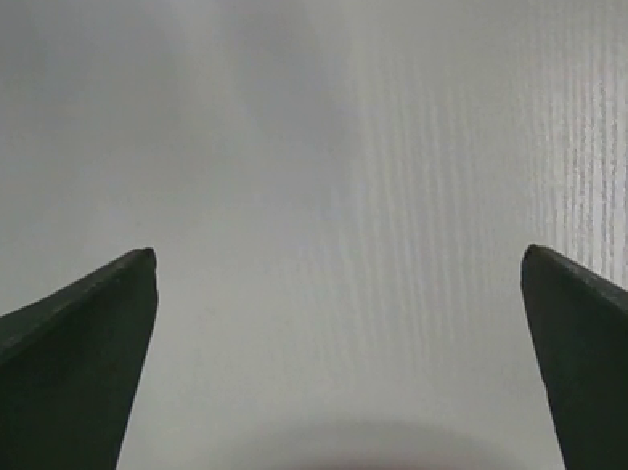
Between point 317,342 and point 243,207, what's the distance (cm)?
6.4
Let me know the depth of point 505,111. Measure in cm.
22.4
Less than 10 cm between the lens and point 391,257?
Nope.
